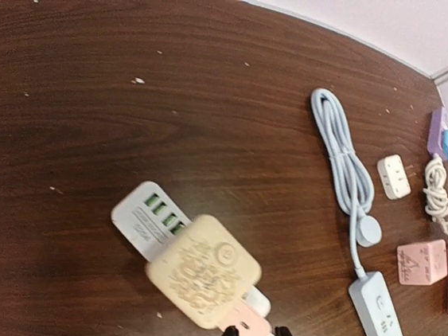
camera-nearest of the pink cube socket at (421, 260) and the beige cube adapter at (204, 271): the beige cube adapter
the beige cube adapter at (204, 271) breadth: 5.5 cm
